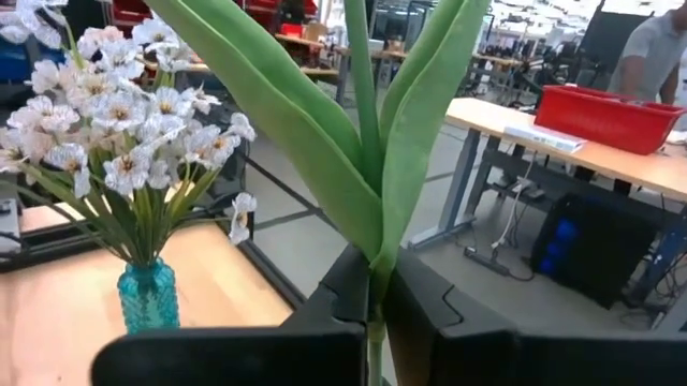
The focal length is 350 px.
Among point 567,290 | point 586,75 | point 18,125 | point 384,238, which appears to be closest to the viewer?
point 384,238

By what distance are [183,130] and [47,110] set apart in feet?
0.286

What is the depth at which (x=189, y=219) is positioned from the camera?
64.6cm

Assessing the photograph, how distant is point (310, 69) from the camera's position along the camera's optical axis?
3514 millimetres

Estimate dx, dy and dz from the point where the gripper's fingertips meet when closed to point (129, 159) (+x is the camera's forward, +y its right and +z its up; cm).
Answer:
(12.3, -15.6, 4.3)

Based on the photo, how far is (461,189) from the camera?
2.291 metres

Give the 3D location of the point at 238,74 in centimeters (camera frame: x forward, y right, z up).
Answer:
(8.9, -2.8, 3.1)

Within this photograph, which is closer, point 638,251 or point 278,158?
point 638,251

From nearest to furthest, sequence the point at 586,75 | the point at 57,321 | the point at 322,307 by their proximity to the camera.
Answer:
the point at 322,307 → the point at 57,321 → the point at 586,75

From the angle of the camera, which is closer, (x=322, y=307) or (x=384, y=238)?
(x=322, y=307)

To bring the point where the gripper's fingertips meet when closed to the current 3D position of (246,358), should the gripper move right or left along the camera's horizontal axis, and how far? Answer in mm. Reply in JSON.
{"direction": "left", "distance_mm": 21}

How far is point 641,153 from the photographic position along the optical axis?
1600 millimetres

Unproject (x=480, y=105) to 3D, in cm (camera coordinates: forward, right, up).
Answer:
(220.6, 86.2, 57.0)

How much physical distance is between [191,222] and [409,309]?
65.5 centimetres

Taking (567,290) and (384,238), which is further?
(567,290)

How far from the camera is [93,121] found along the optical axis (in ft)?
0.772

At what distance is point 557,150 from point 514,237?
45.56 inches

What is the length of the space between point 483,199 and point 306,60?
88.55 inches

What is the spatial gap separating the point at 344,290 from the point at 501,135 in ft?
5.769

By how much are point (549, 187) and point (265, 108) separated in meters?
2.488

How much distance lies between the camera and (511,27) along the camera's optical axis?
430.9 centimetres

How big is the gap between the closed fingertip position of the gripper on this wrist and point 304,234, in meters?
2.079

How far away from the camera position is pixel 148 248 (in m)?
0.335

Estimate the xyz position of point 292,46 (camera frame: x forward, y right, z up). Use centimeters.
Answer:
(374.5, -57.2, 160.8)

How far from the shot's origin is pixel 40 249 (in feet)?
1.676

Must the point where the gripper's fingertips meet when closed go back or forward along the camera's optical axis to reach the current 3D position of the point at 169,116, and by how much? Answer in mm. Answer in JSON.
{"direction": "forward", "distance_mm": 137}

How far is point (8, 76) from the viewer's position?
272.5cm
